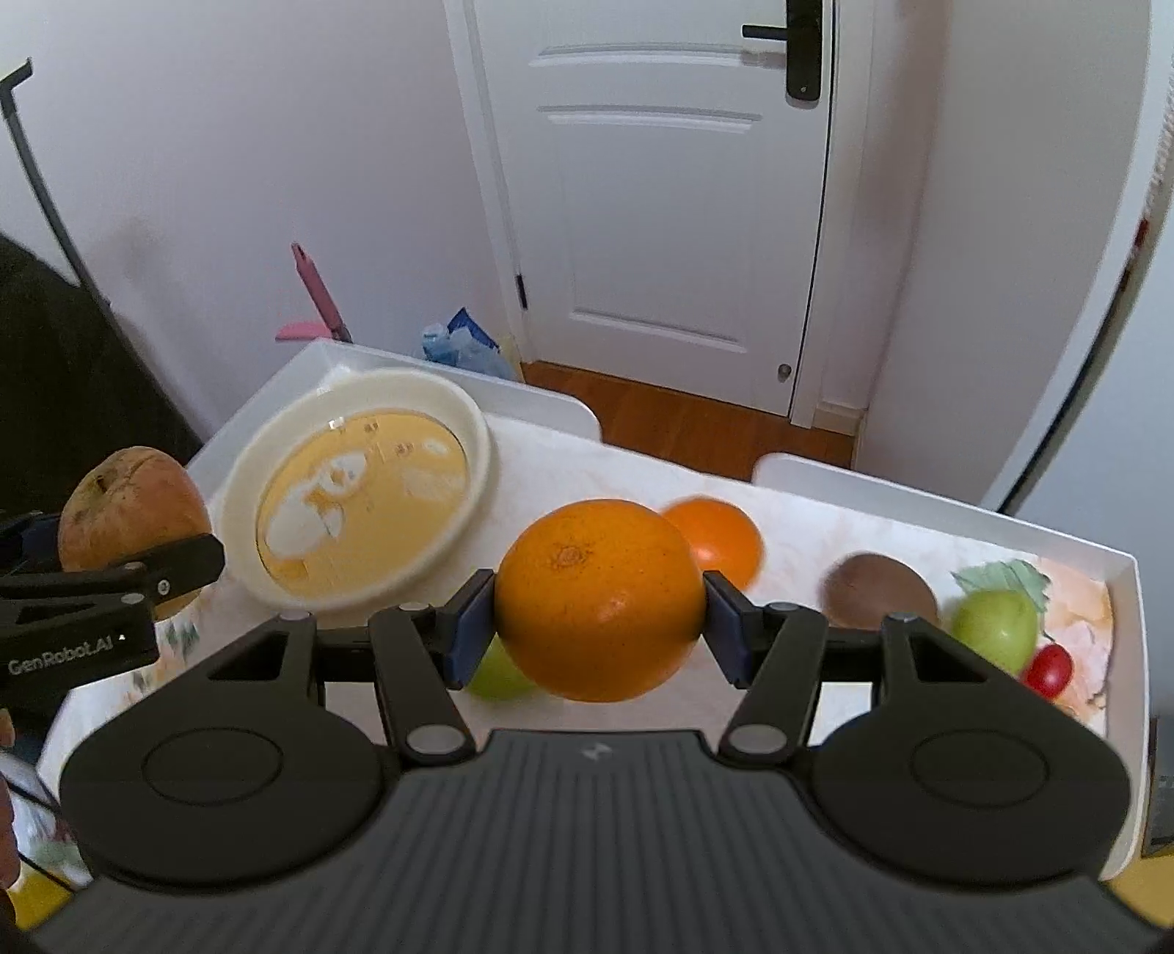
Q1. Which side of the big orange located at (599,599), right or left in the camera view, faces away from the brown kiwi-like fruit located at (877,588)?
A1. left

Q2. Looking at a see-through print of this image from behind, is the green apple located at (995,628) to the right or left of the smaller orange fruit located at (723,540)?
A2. left

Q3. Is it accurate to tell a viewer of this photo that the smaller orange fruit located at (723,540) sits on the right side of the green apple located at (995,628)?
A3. no

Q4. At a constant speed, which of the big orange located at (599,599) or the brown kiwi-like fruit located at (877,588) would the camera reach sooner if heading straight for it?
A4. the big orange

